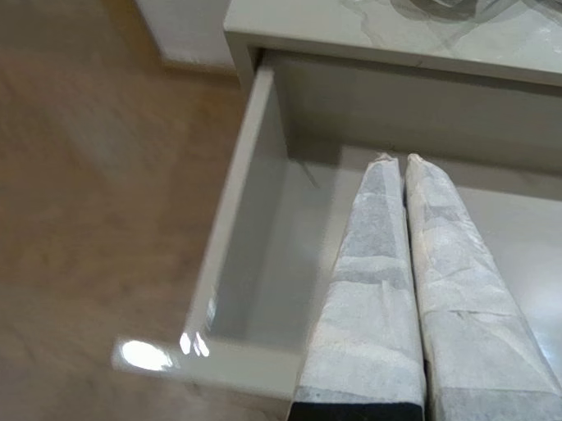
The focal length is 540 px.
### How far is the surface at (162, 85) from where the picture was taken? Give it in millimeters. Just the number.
1237

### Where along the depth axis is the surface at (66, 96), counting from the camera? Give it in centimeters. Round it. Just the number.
126

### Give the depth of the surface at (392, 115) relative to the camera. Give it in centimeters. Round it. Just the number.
56

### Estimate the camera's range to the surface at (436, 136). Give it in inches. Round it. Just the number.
23

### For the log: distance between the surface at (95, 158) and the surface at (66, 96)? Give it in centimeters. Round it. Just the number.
19

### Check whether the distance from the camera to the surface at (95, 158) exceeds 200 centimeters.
Nope

